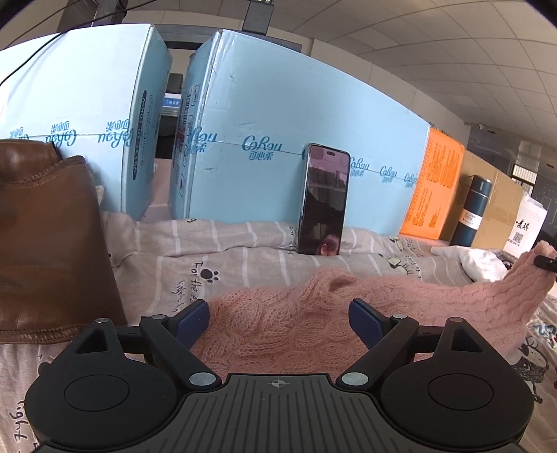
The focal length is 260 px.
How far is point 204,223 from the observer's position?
0.30 meters

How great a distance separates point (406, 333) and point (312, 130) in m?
0.31

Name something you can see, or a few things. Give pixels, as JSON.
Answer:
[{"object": "pink sweater", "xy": [279, 328]}]

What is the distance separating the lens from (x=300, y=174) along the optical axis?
0.35 meters

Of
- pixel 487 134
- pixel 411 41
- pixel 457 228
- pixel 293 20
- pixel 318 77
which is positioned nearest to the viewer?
pixel 318 77

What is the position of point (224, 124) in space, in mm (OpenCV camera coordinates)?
(-64, -131, 271)

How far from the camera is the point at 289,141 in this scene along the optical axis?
31.9cm

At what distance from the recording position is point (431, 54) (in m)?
2.41

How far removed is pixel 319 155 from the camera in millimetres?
335

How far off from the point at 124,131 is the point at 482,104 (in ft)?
17.35

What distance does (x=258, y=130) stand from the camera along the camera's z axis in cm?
29.4

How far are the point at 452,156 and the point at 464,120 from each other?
6101 millimetres

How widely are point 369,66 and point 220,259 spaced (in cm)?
475.8

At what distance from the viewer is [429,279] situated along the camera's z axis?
1.183 ft

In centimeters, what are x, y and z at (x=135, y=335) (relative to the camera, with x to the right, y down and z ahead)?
(-5.2, 3.4, 7.9)

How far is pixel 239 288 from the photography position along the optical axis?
0.26 meters

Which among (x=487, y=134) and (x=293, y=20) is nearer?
(x=293, y=20)

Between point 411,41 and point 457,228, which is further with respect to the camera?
point 411,41
